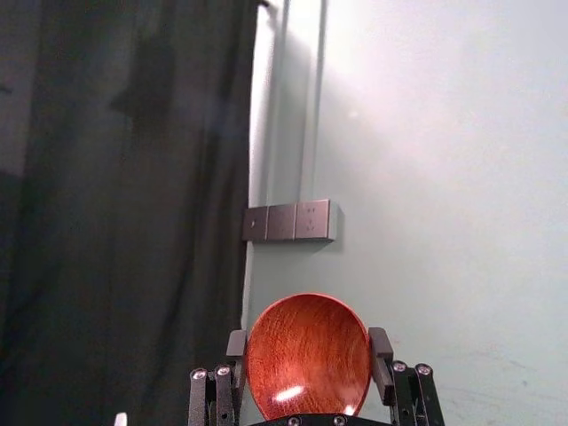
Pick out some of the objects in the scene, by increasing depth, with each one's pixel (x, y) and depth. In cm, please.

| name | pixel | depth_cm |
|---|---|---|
| wall power outlet | [316, 220] | 78.0 |
| black curtain | [128, 264] | 78.7 |

